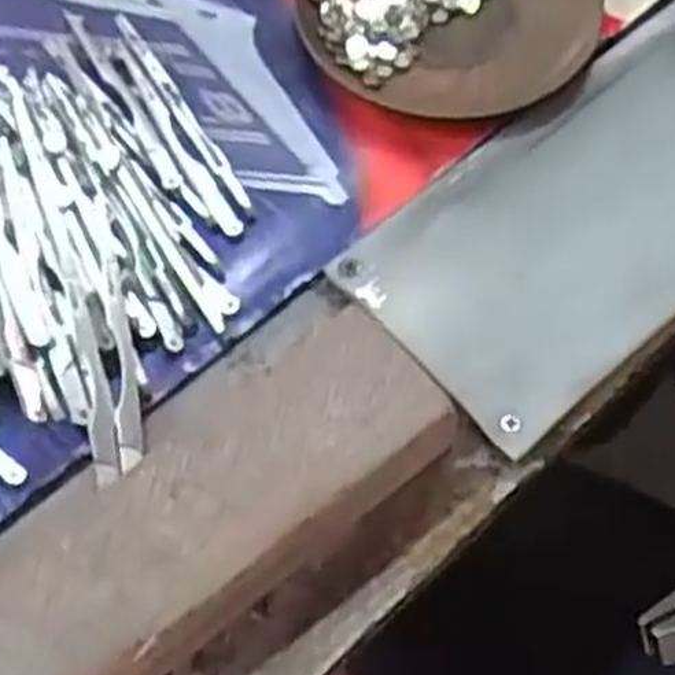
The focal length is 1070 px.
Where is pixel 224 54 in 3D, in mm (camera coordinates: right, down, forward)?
(-44, -111, 430)

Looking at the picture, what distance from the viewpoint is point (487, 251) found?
1.208 feet

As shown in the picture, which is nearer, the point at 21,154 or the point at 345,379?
the point at 345,379

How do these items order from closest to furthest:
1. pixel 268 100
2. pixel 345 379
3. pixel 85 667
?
pixel 85 667
pixel 345 379
pixel 268 100

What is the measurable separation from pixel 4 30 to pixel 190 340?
0.539 feet

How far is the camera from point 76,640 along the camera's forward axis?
29.0 cm

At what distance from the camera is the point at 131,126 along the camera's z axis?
15.99 inches

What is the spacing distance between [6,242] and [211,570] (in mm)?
138

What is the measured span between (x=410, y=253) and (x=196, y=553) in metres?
0.129

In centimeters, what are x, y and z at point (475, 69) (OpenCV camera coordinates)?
(5.2, -10.1, 40.8)

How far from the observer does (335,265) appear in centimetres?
37.2

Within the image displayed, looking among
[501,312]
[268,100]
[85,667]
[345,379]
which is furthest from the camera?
[268,100]

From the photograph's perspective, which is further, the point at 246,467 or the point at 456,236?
the point at 456,236

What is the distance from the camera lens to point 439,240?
36.9 cm

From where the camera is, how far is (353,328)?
1.087 feet

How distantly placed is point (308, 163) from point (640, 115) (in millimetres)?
123

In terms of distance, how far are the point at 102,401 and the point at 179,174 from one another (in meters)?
0.090

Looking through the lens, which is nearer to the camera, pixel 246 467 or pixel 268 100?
pixel 246 467

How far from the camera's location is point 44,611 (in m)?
0.294

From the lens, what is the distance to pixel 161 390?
353 millimetres

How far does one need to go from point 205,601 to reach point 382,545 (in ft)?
0.210

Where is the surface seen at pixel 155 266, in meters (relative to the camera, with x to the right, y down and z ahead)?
(-0.061, -0.024, 0.369)

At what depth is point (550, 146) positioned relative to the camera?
385mm
